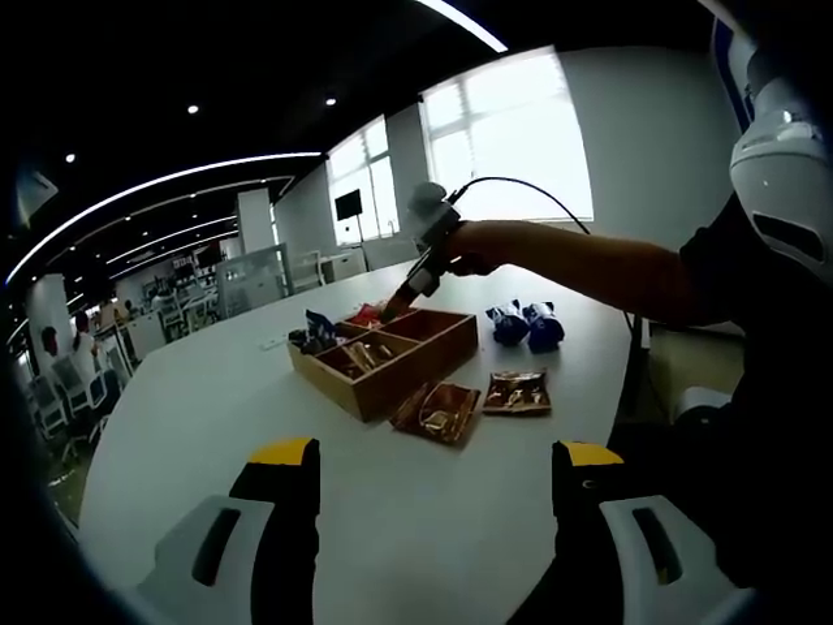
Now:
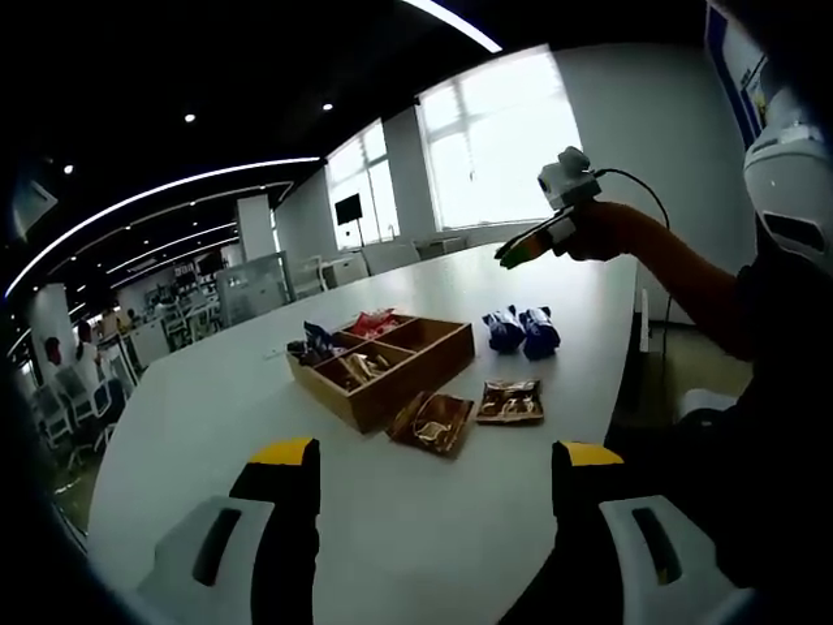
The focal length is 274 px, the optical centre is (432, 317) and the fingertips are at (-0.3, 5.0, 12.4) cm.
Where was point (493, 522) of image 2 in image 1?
[503, 514]
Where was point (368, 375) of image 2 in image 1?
[372, 364]
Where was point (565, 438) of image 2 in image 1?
[567, 436]
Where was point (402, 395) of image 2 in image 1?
[406, 385]
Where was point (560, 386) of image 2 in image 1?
[565, 378]
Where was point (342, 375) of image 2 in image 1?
[346, 364]
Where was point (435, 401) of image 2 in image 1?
[441, 390]
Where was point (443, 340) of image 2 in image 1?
[447, 331]
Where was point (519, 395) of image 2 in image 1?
[526, 386]
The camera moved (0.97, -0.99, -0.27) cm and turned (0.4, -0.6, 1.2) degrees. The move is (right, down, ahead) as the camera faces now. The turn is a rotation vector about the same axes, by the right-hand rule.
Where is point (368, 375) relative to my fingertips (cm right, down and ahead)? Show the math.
In image 1: (372, 364)
Lens distortion: small
With the camera's turn undone = (372, 364) rotated by (-0.4, 0.6, -1.2) degrees = (376, 367)
Parallax in x = 376 - 368 = 8 px, too small to triangulate
Depth ≈ 29.8 cm
Right of the camera ≈ -7.1 cm
Down from the camera ≈ 6.6 cm
From the fingertips = (right, down, depth) - fingertips = (-7.1, 6.6, 29.8) - (-0.3, 5.0, 12.4) = (-6.8, 1.6, 17.4) cm
Is that point where the fingertips would close? no
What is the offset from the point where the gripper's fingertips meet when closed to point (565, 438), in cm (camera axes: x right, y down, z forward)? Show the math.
In image 1: (567, 436)
Lens distortion: too large to triangulate
Depth ≈ 20.1 cm
Right of the camera ≈ 11.6 cm
Down from the camera ≈ 10.5 cm
From the fingertips = (right, down, depth) - fingertips = (11.6, 10.5, 20.1) - (-0.3, 5.0, 12.4) = (11.9, 5.5, 7.7) cm
Is that point where the fingertips would close? no
